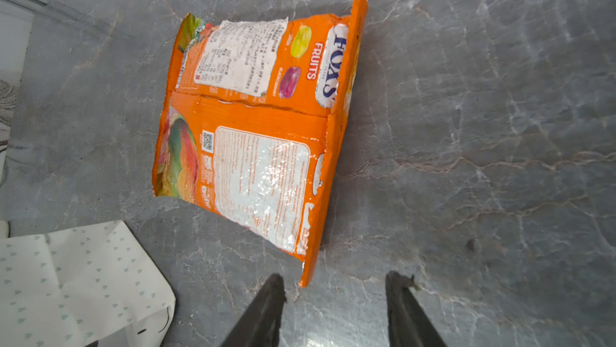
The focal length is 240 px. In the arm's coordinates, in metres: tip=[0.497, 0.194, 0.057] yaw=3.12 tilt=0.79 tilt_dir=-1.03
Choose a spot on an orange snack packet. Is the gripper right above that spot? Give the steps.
Orange snack packet: pixel (256, 109)
Where the gripper would land: (366, 262)
Gap right in the image ≈ -0.054 m
Gap up in the image ≈ 0.079 m
Image right, in the arm's axes = (cos(yaw), sin(yaw)) = (cos(3.12), sin(3.12)) = (-1.000, 0.022)
Image up, in the arm's axes = (-sin(yaw), cos(yaw)) = (-0.022, -1.000)
Move = gap right * image right + gap up * image up = -0.054 * (-1.000, 0.022) + 0.079 * (-0.022, -1.000) = (0.052, -0.080) m
New position = tip + move = (0.497, 0.194) + (0.052, -0.080) = (0.549, 0.114) m
Distance to move = sqrt(0.052^2 + (-0.080)^2) = 0.095 m
Lined up (within 0.02 m)? 0.095 >= 0.02, so no
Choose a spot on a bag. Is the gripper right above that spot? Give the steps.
Bag: pixel (76, 300)
Where the gripper would land: (366, 262)
Gap right in the image ≈ -0.194 m
Gap up in the image ≈ -0.034 m
Image right, in the arm's axes = (cos(yaw), sin(yaw)) = (cos(3.12), sin(3.12)) = (-1.000, 0.022)
Image up, in the arm's axes = (-sin(yaw), cos(yaw)) = (-0.022, -1.000)
Move = gap right * image right + gap up * image up = -0.194 * (-1.000, 0.022) + (-0.034) * (-0.022, -1.000) = (0.195, 0.030) m
New position = tip + move = (0.497, 0.194) + (0.195, 0.030) = (0.692, 0.224) m
Distance to move = sqrt(0.195^2 + 0.030^2) = 0.197 m
Lined up (within 0.02 m)? 0.197 >= 0.02, so no
